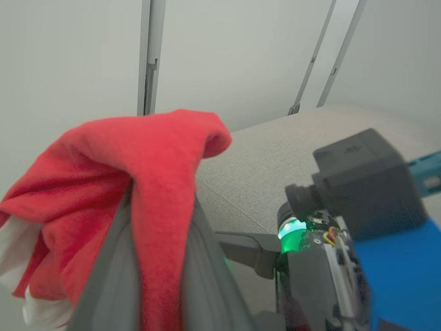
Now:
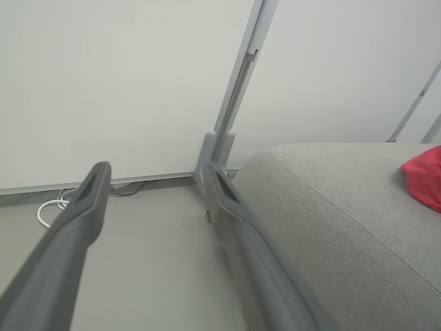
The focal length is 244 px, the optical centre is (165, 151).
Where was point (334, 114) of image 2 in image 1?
[242, 97]
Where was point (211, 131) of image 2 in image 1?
hidden
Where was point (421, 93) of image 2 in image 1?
[312, 61]
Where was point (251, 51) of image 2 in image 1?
[151, 61]
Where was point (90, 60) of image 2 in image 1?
out of view
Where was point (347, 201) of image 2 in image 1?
[238, 197]
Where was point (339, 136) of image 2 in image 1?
[251, 113]
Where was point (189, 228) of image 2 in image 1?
hidden
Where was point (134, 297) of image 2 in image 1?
hidden
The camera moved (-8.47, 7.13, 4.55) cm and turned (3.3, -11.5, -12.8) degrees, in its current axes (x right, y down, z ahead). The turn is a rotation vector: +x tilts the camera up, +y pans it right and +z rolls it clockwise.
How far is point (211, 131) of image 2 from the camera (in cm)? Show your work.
In image 1: hidden, so can't triangulate
Depth by eye ≈ 79.5 cm
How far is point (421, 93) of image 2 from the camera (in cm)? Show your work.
In image 1: (312, 61)
Lens distortion: too large to triangulate
Depth by eye ≈ 114.5 cm
